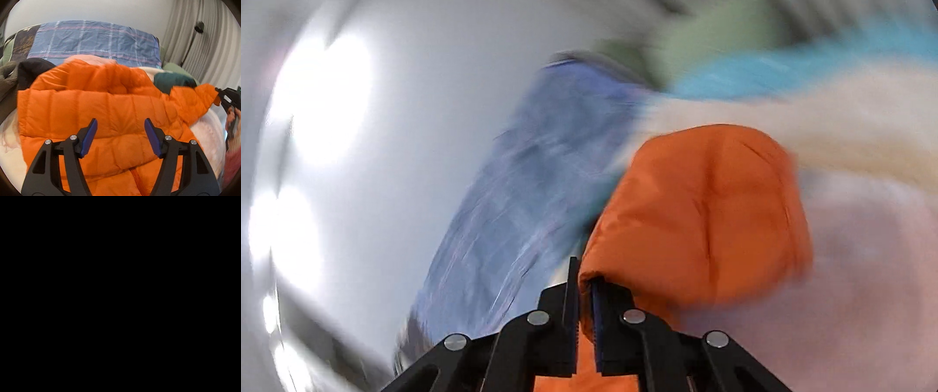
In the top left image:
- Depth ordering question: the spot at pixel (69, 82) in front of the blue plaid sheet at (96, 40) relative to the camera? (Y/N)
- Y
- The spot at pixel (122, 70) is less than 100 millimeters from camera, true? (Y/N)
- N
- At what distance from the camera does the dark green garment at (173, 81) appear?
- The camera is 413 millimeters from the dark green garment at (173, 81).
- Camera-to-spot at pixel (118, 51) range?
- 869 millimeters from the camera.
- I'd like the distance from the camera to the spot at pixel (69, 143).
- About 61 millimeters.
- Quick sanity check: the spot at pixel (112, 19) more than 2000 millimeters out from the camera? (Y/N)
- N
